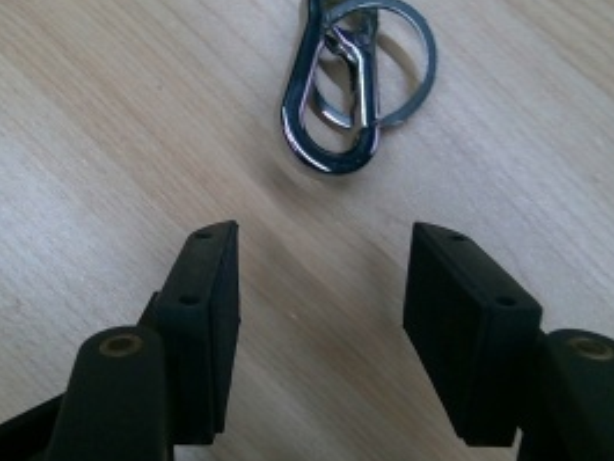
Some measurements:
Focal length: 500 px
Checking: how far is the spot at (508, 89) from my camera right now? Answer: approximately 4.8 in
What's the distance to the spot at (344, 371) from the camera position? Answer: approximately 4.5 in
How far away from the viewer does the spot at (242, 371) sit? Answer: approximately 4.5 in
